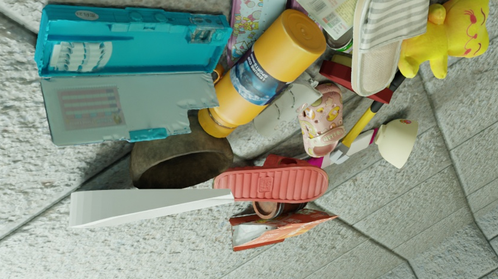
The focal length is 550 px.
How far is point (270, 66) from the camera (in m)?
0.749
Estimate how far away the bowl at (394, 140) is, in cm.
126.7
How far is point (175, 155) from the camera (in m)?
0.845
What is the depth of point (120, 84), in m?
0.649
